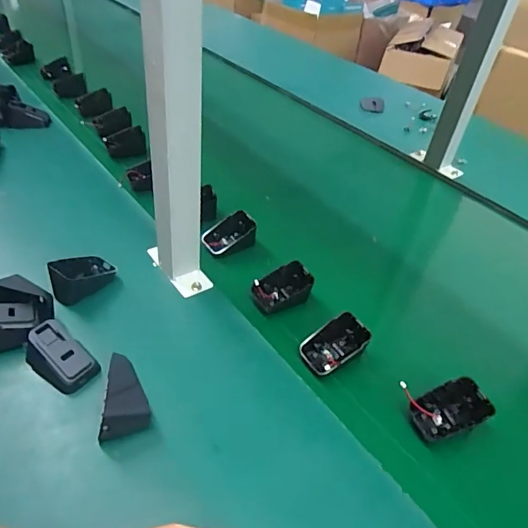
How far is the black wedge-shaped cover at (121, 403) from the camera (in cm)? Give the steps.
Edges: (115, 352), (101, 443)
Actual size ≈ 8.4 cm
Apparent size = √((115 - 101)² + (443 - 352)²) = 92 px
Focal length ≈ 450 px
Depth = focal length · actual size / apparent size = 450 · 8.4 / 92 = 41.1 cm
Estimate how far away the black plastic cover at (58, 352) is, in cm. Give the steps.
Edges: (31, 329), (84, 385)
Actual size ≈ 7.6 cm
Apparent size = √((84 - 31)² + (385 - 329)²) = 77 px
Depth = focal length · actual size / apparent size = 450 · 7.6 / 77 = 44.4 cm
